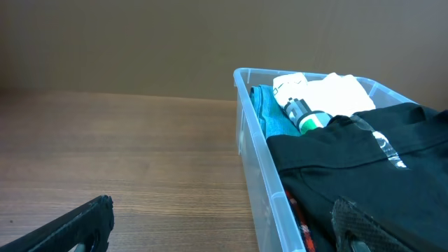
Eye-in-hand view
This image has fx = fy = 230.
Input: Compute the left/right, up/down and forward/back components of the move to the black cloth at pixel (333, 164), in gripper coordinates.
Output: 9.4 centimetres to the right, 4.2 centimetres down, 9.0 centimetres forward
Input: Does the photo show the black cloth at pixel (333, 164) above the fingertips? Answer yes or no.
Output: Yes
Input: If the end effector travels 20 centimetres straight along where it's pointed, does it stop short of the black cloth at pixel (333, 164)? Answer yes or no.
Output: No
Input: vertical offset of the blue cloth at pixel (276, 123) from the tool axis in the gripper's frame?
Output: 7.2 centimetres down
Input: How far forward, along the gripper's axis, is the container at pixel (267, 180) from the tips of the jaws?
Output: 6.7 centimetres
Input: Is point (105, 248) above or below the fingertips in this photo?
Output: Below
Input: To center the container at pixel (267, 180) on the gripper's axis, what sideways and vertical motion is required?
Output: 3.3 centimetres to the right, 4.1 centimetres down
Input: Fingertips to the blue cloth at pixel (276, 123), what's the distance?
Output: 25.7 centimetres
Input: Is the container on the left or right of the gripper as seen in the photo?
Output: Right
